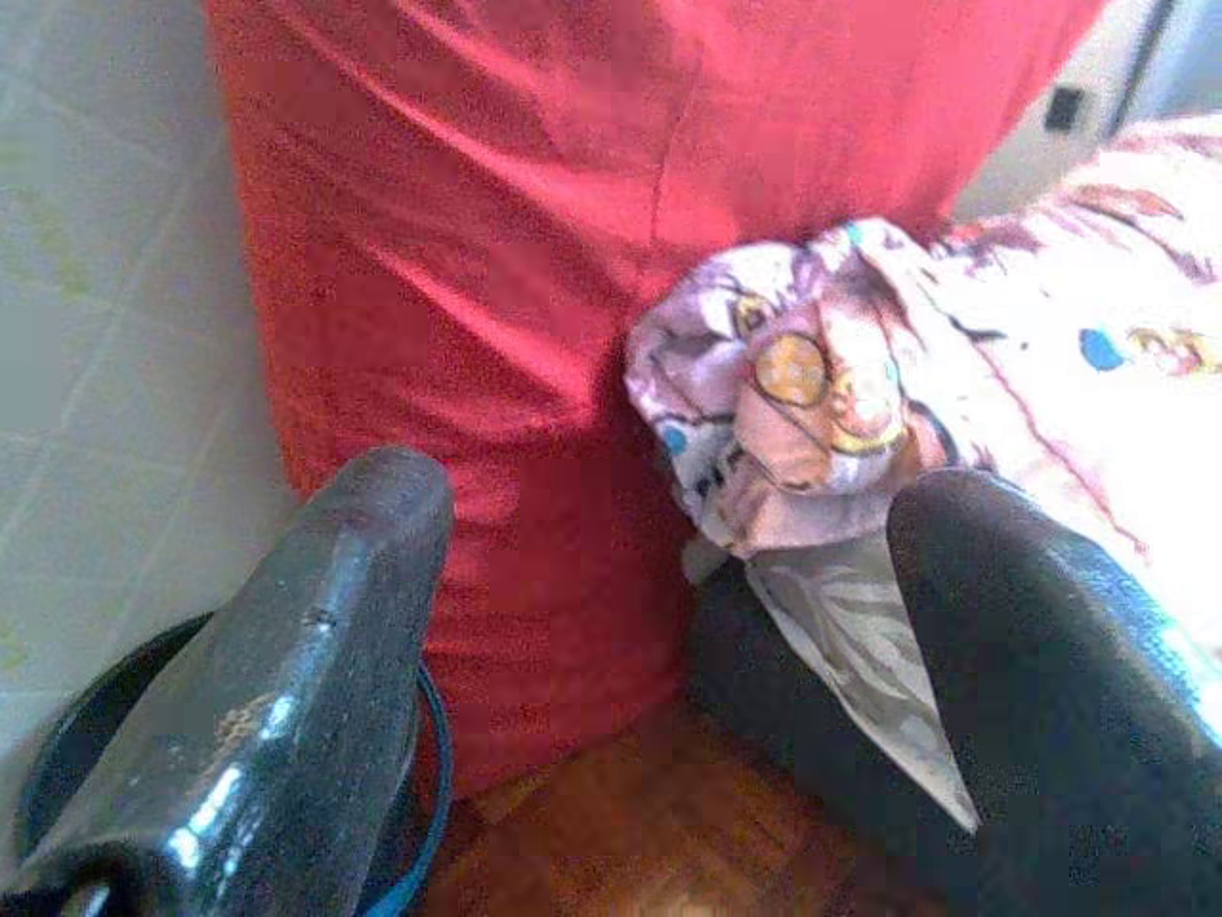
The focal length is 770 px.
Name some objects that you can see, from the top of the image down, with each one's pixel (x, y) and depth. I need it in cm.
red fabric cover: [461, 214]; 49.2 cm
pink patterned blanket: [1066, 346]; 73.8 cm
bed: [963, 490]; 9.0 cm
dark bucket: [79, 738]; 64.9 cm

